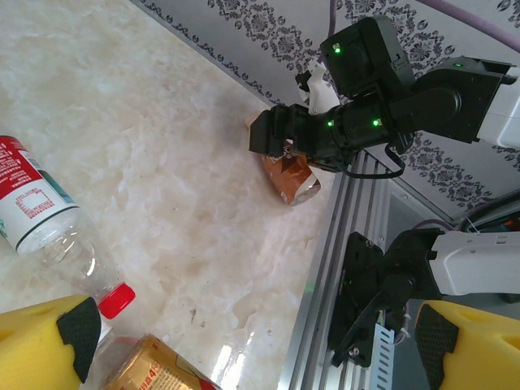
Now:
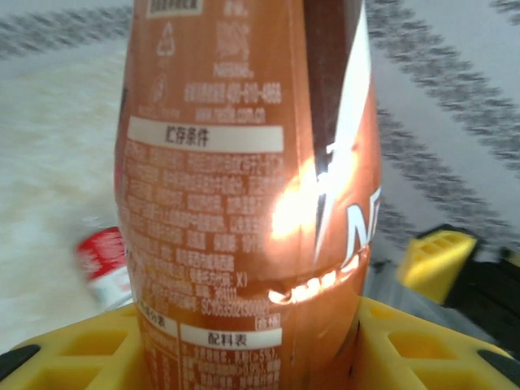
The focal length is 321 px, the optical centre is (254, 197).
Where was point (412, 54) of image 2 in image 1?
out of view
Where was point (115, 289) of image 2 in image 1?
[18, 216]
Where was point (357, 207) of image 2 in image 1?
out of view
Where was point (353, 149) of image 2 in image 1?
out of view
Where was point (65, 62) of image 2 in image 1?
out of view
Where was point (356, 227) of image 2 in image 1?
out of view
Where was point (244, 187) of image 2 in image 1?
out of view
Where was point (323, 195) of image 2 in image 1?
out of view
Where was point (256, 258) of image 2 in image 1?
out of view
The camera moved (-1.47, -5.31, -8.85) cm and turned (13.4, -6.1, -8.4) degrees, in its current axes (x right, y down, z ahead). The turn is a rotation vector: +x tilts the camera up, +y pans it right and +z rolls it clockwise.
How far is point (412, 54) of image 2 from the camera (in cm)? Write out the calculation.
In image 1: out of view, so can't triangulate
Depth ≈ 51.5 cm
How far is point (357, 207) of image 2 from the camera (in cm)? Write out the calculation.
In image 1: out of view, so can't triangulate
Depth ≈ 5.5 cm
